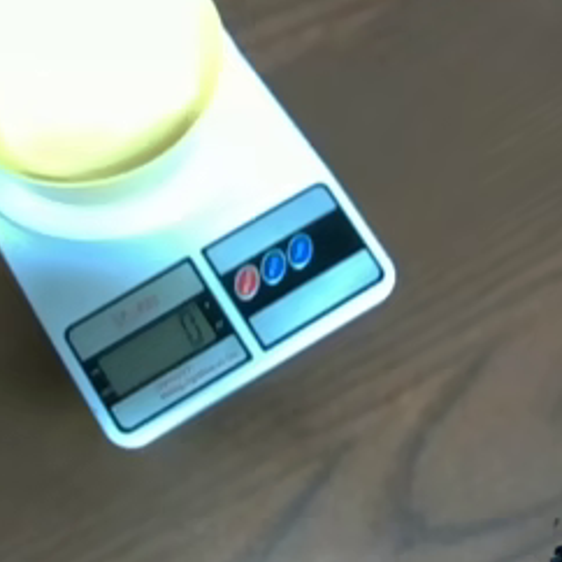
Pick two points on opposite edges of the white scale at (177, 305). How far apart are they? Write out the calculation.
Actual size ≈ 15.2 cm
Opposite edges: (30, 303), (306, 139)
Size in the image = sqrt((306 - 30)^2 + (303 - 139)^2) = 321 px
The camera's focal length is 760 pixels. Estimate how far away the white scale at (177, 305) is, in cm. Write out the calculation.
Depth = focal length * actual size / size in the image = 760 * 15.2 / 321 = 36.0 cm
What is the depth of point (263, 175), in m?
0.357
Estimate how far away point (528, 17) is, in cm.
40.1
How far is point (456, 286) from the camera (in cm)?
36.0
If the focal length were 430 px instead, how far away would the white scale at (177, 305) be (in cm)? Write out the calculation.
Depth = focal length * actual size / size in the image = 430 * 15.2 / 321 = 20.4 cm
